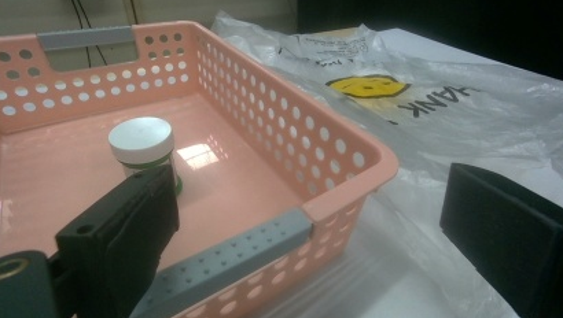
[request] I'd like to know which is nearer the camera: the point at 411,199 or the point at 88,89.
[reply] point at 411,199
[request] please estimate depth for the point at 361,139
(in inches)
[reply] 6.6
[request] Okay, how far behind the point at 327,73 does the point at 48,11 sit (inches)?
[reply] 27.9
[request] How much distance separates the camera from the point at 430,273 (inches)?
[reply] 7.9
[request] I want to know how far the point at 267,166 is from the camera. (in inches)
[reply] 10.5
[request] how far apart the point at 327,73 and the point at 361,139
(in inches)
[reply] 11.0
